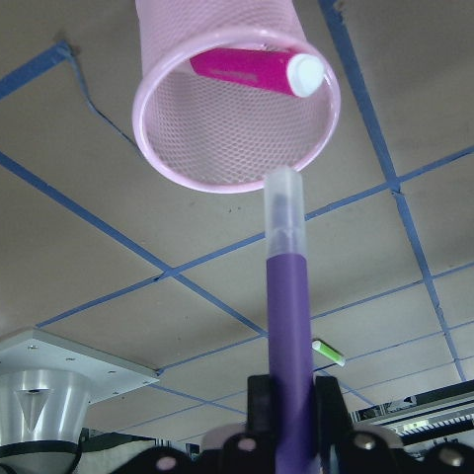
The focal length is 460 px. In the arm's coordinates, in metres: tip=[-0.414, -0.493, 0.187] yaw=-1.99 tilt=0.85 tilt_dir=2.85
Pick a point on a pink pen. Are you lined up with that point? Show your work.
Pink pen: at (289, 73)
Where the gripper would land if lowered vertically: (237, 119)
Offset right in the image ≈ 0.015 m
Offset up in the image ≈ 0.066 m
Image right, in the arm's axes = (cos(yaw), sin(yaw)) = (cos(-1.99), sin(-1.99)) = (-0.407, -0.913)
Image up, in the arm's axes = (-sin(yaw), cos(yaw)) = (0.913, -0.407)
Move = offset right × image right + offset up × image up = 0.015 × (-0.407, -0.913) + 0.066 × (0.913, -0.407) = (0.054, -0.041) m
Goal = tip + move = (-0.414, -0.493) + (0.054, -0.041) = (-0.360, -0.534) m
Length of the move = √(0.054² + (-0.041)²) = 0.068 m
Lined up (within 0.02 m)? 0.068 ≥ 0.02, so no
